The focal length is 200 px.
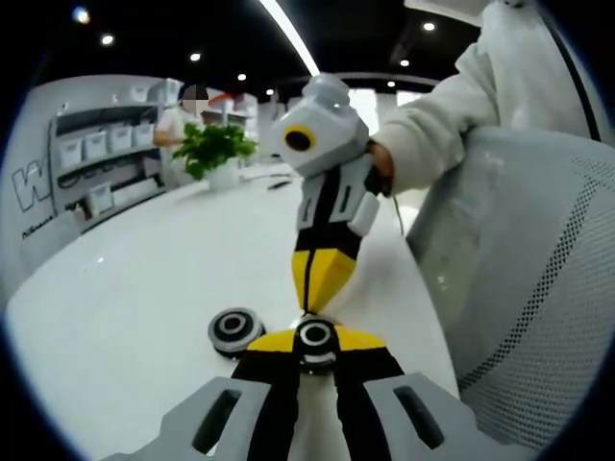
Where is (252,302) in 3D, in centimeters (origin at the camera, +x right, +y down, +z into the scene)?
(-5.7, 6.2, 18.0)

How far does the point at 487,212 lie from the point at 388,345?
176 mm

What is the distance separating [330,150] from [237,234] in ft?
0.77

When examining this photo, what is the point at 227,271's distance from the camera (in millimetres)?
230

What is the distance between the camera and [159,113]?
156.8cm

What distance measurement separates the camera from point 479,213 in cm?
17.6

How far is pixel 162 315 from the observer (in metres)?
0.15

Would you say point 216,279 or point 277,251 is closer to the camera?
point 216,279

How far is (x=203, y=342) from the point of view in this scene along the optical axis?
0.13 meters

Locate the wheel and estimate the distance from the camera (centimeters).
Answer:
(316, 336), 11.7 centimeters

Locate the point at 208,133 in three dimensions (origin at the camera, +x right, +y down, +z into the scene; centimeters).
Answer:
(-40.5, -40.0, 64.6)

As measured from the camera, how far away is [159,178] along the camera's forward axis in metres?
2.15

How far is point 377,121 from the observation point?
4423 mm

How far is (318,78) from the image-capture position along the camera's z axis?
133 millimetres

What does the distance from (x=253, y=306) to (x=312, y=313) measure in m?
0.06

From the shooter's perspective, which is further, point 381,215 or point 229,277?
point 381,215

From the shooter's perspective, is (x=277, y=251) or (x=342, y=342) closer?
(x=342, y=342)

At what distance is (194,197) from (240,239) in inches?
22.68
